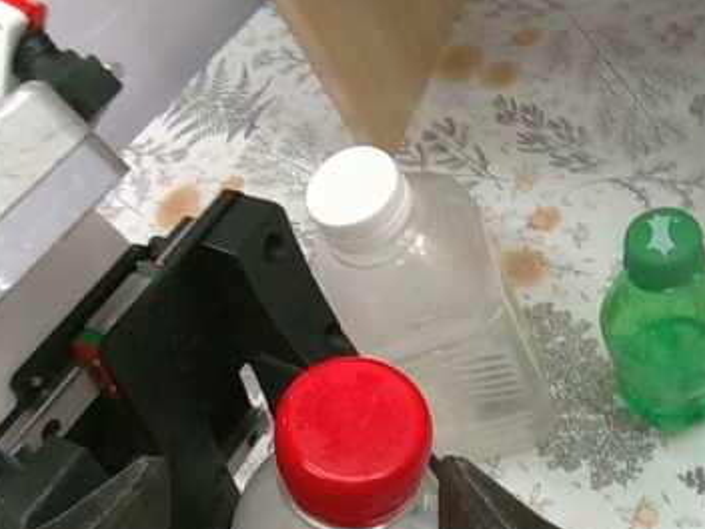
Q: Would you mind estimating how wide the green cap at 661,241 is?
A: 1.2 in.
Q: From the camera, how far is the small green bottle at 671,311?
A: 13.3 in.
Q: The green cap at 661,241 and the small green bottle at 671,311: distance?
A: 1.5 in.
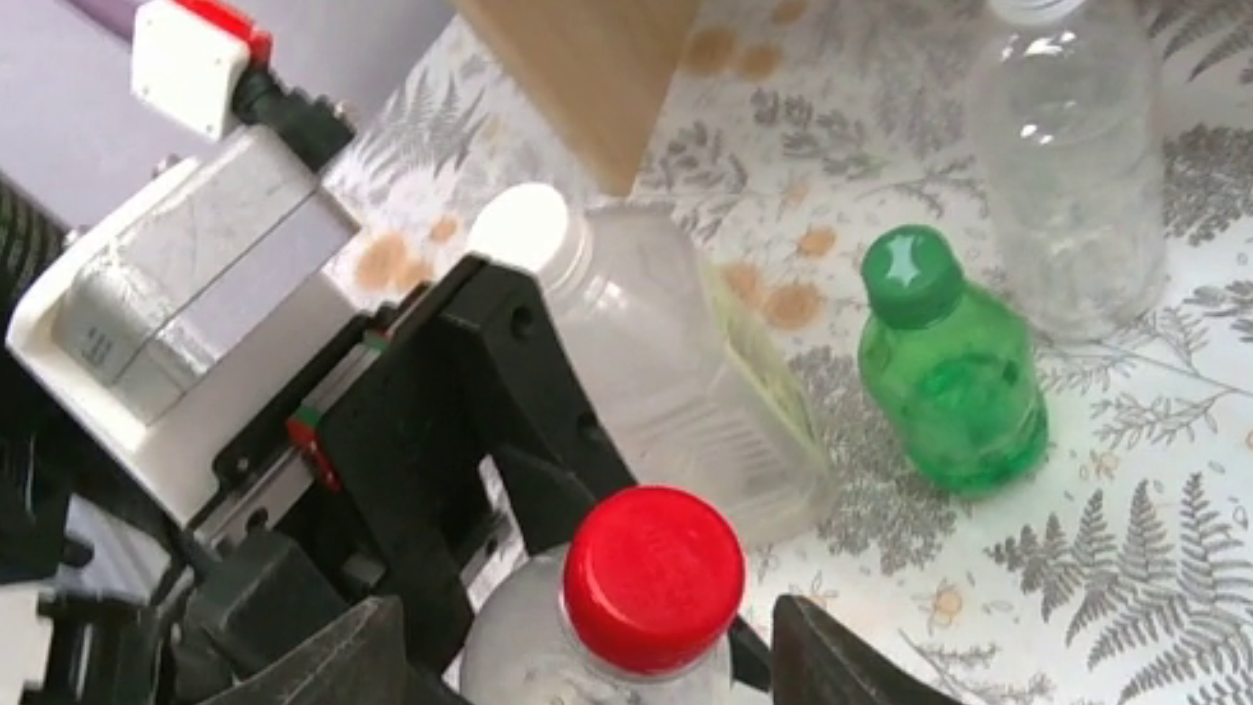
Q: From the camera, how far is the small green bottle at 942,353?
A: 13.9 in.
Q: The green cap at 909,269 and the small green bottle at 942,353: distance?
A: 1.6 in.
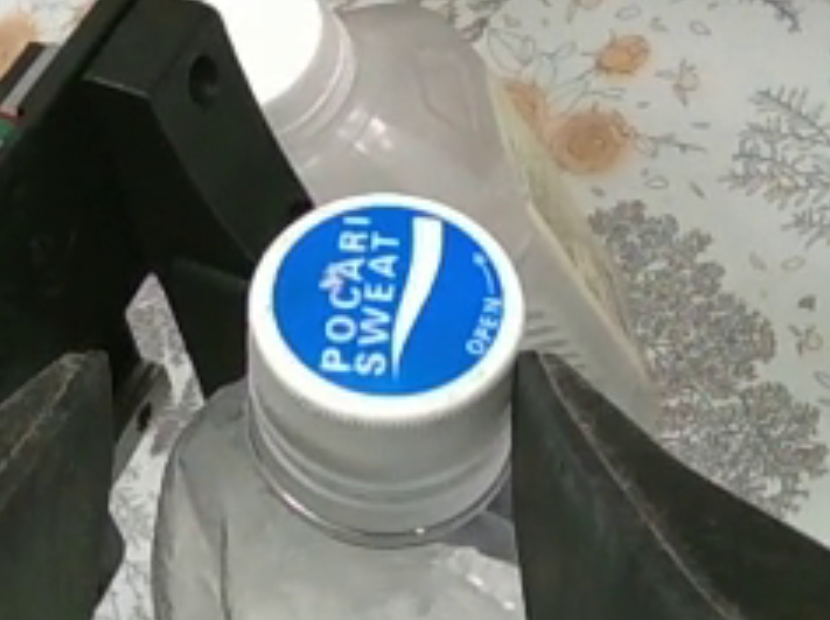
Q: From the camera, how far is the slim bottle at 337,579?
A: 6.8 in.
Q: The white cap at 383,299 and the slim bottle at 337,579: distance?
A: 1.8 in.
